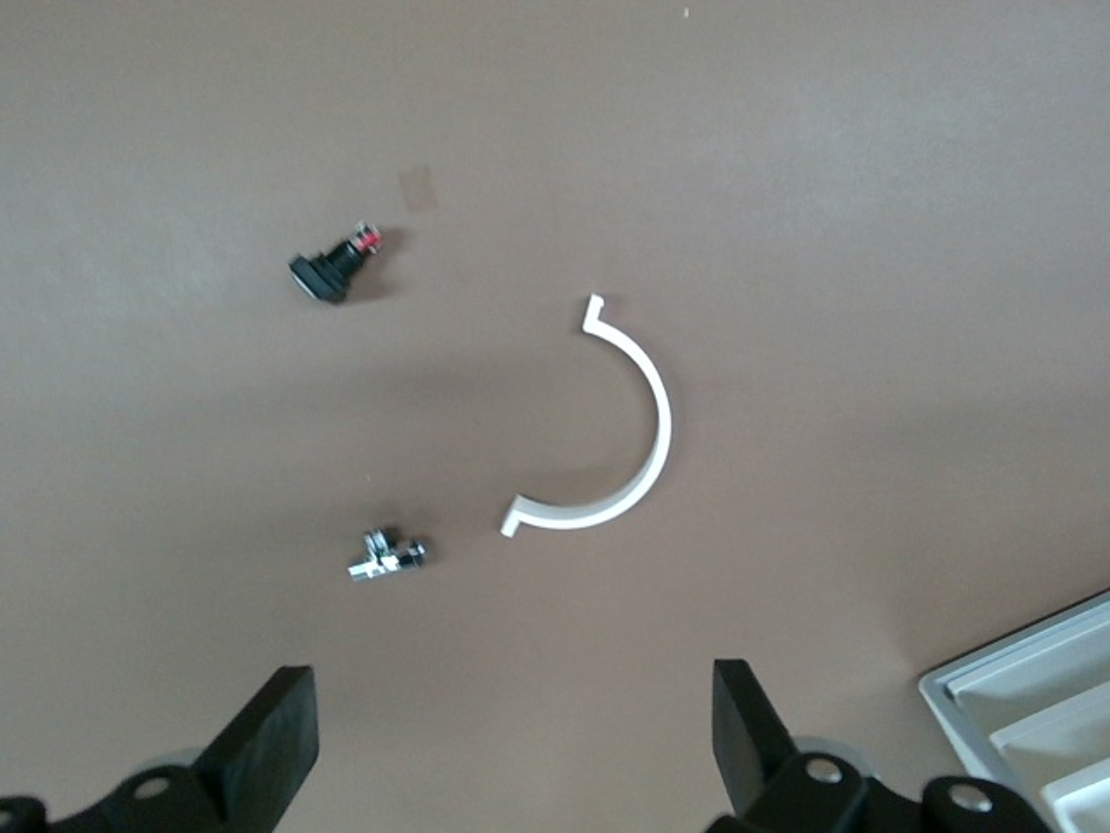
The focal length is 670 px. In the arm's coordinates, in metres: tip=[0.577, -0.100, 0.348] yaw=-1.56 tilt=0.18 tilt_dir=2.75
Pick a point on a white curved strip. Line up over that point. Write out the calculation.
White curved strip: pixel (663, 436)
Spot straight below the gripper: (579, 389)
Offset right in the image ≈ 0.062 m
Offset up in the image ≈ -0.032 m
Image right, in the arm's axes = (cos(yaw), sin(yaw)) = (cos(-1.56), sin(-1.56)) = (0.011, -1.000)
Image up, in the arm's axes = (-sin(yaw), cos(yaw)) = (1.000, 0.011)
Move = offset right × image right + offset up × image up = 0.062 × (0.011, -1.000) + (-0.032) × (1.000, 0.011) = (-0.031, -0.062) m
Goal = tip + move = (0.577, -0.100) + (-0.031, -0.062) = (0.546, -0.162) m
Length of the move = √((-0.031)² + (-0.062)²) = 0.069 m
Lined up before the move (within 0.02 m)? 0.069 ≥ 0.02, so no
